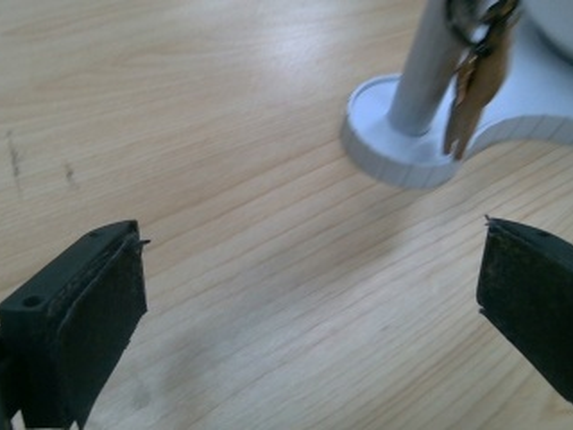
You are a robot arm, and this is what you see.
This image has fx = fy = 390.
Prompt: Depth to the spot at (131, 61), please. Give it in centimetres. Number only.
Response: 20.7

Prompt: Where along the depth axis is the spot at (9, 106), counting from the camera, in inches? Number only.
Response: 7.3

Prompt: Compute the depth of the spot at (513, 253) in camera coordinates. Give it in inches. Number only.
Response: 3.2

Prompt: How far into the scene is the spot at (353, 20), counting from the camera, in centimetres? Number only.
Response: 23.9

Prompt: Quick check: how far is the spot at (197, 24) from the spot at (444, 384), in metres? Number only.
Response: 0.222

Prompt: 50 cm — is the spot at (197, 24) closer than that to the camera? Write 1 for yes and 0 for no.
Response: 1

